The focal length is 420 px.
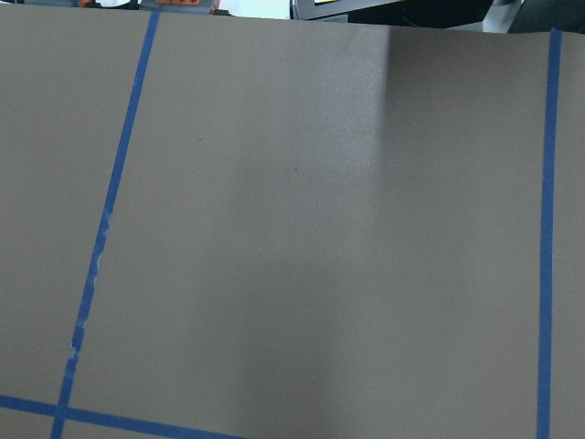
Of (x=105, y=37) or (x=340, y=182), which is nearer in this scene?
(x=340, y=182)

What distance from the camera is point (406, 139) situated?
39.8 cm

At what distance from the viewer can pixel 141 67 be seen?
437mm

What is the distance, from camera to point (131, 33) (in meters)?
0.447

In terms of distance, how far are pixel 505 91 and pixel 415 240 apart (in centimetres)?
16.9

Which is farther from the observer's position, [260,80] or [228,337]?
[260,80]

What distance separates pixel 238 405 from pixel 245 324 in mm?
67

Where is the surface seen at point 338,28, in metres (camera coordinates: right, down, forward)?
(0.046, -0.192, 0.428)

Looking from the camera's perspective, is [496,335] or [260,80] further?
[260,80]

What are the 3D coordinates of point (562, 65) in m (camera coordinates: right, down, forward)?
(0.256, -0.146, 0.401)

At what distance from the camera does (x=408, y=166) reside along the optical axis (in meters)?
0.392

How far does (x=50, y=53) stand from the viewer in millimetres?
450

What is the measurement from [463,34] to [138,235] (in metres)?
0.372

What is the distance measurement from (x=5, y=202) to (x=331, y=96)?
338 mm

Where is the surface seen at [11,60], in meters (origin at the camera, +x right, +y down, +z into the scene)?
(-0.304, -0.169, 0.453)

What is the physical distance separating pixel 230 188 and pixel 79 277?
0.538ft

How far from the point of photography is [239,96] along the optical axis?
0.421m

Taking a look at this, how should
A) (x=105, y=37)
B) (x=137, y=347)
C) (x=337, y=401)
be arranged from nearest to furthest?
(x=337, y=401) < (x=137, y=347) < (x=105, y=37)

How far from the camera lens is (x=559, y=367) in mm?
346

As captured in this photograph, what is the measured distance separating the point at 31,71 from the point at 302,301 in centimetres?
37.4

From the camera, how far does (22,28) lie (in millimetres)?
460

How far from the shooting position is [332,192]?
393 mm

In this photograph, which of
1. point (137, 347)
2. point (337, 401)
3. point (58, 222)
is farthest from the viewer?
point (58, 222)
